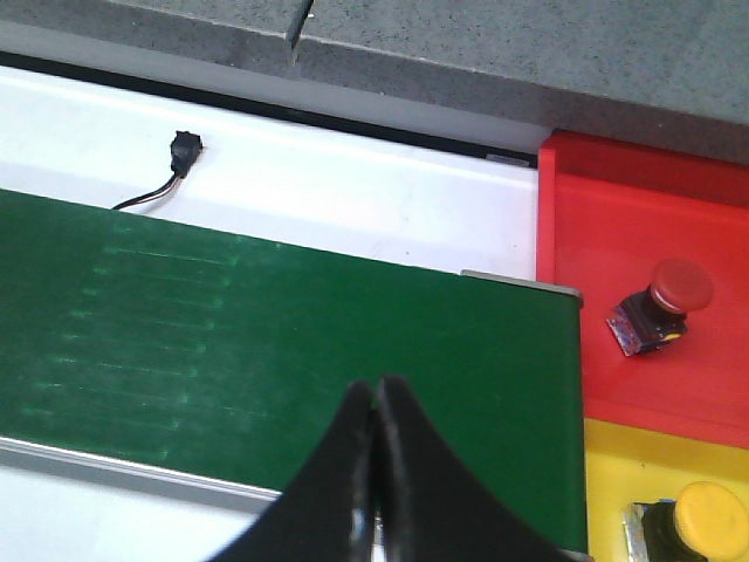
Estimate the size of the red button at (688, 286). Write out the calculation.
Physical span ~ 3.7 cm
Edges: (651, 286), (712, 286)
Apparent span = 712 - 651 = 61 px
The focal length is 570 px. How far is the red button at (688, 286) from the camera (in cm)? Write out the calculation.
Depth = focal length * physical span / apparent span = 570 * 3.7 / 61 = 34.6 cm
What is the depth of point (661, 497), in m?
0.370
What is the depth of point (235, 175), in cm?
48.5
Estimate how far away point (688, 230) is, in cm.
49.4
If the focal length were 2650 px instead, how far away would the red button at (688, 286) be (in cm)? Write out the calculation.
Depth = focal length * physical span / apparent span = 2650 * 3.7 / 61 = 160.7 cm
